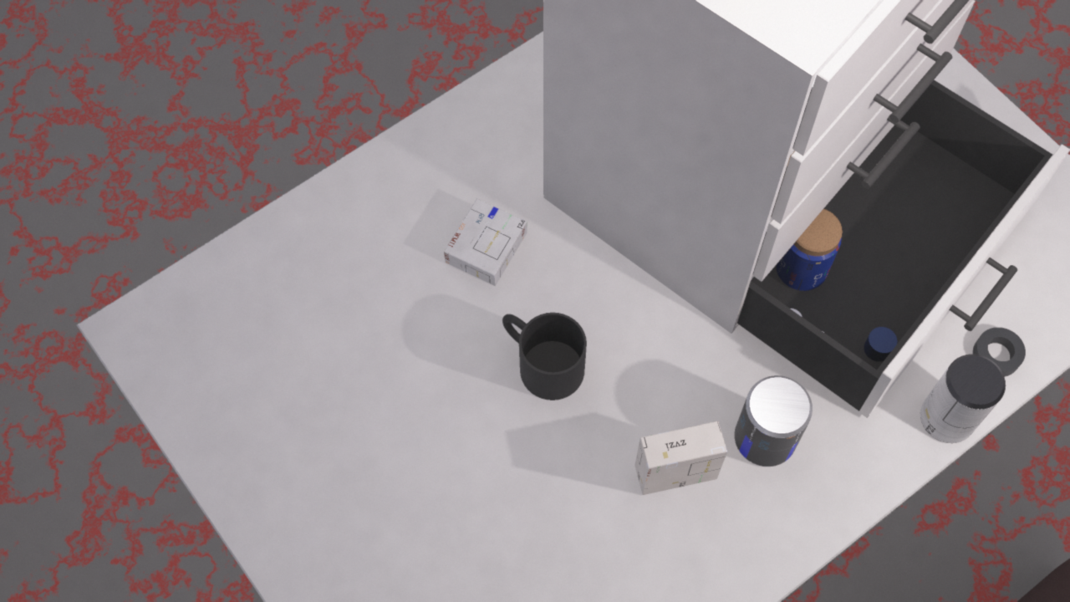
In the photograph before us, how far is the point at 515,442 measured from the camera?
160.5cm

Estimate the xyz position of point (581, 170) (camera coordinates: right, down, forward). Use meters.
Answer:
(0.055, -0.155, 1.612)

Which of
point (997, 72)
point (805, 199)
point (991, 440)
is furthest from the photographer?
point (997, 72)

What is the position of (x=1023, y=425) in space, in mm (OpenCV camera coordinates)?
(937, 238, 2601)

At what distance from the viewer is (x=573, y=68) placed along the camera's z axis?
144.2 centimetres

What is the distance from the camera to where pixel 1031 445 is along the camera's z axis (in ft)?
8.48

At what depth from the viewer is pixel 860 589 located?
8.095 feet

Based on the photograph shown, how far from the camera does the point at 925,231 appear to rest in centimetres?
171.1

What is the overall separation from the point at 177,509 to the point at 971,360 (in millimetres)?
1578

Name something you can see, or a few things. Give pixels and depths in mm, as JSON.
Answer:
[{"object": "box", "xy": [680, 457], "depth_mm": 1492}, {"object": "can", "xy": [962, 398], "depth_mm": 1495}]

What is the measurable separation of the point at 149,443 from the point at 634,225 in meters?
1.34

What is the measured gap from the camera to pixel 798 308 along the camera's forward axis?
166.6cm

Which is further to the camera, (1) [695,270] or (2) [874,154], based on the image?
(2) [874,154]

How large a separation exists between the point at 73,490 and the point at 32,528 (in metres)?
0.10

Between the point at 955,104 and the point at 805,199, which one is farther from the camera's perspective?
the point at 955,104

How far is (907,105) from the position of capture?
4.565ft

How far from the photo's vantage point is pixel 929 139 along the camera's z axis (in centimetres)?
176.8

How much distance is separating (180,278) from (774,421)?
75.3 cm
